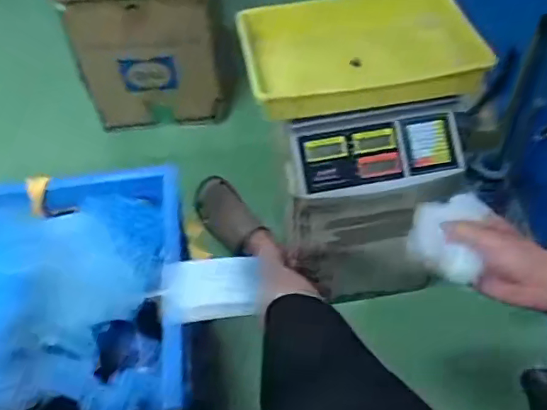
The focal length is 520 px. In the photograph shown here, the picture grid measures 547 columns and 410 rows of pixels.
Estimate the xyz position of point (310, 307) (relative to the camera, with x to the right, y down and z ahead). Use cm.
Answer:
(5.0, 13.7, 68.9)

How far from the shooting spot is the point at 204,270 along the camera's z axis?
15.62 inches

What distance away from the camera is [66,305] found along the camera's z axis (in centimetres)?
69.2

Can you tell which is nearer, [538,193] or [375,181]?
[375,181]

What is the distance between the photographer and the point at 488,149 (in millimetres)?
1370

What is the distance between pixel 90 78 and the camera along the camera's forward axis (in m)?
1.382

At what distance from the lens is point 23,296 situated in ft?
2.194

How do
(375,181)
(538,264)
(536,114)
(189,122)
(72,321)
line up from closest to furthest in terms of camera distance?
(538,264)
(72,321)
(375,181)
(536,114)
(189,122)

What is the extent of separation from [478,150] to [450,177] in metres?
0.613

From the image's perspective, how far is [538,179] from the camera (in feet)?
4.067

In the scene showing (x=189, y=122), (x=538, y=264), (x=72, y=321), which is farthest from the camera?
(x=189, y=122)

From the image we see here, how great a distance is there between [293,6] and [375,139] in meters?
0.272

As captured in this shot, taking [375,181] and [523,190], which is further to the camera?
[523,190]

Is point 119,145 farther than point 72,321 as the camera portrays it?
Yes

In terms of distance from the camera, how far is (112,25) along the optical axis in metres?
1.328

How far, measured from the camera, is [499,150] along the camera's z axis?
4.353 ft

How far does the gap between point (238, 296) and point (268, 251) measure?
27.74 inches

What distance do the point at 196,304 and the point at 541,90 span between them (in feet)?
3.365

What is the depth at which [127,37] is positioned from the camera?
1.395 m

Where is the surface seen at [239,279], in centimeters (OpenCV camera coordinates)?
(-2.7, 5.8, 40.1)

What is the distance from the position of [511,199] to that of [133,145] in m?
1.091

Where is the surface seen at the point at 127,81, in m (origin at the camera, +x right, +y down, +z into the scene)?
(-0.391, -0.332, 1.373)

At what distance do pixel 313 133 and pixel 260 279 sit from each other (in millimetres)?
446
